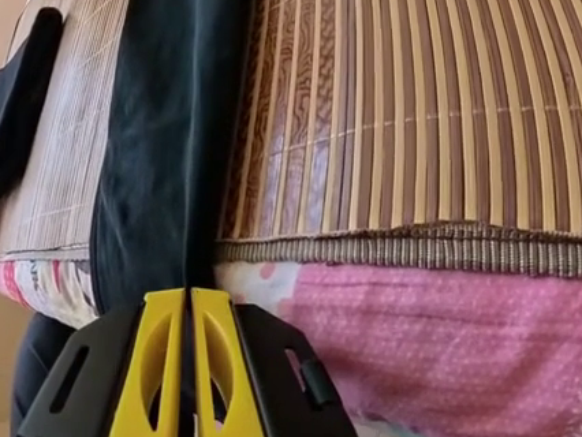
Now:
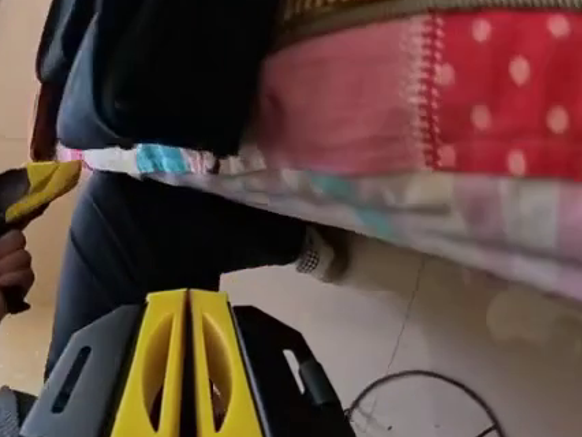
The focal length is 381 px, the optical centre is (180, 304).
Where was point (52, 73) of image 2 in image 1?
out of view
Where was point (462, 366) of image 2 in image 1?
out of view
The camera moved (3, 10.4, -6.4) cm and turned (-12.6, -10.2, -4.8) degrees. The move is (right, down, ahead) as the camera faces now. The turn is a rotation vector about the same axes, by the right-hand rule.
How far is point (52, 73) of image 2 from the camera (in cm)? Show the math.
Same point in image 1: out of view, so can't triangulate
Estimated depth ≈ 65.7 cm
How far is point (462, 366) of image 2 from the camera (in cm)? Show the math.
Same point in image 1: out of view, so can't triangulate
Estimated depth ≈ 58.8 cm
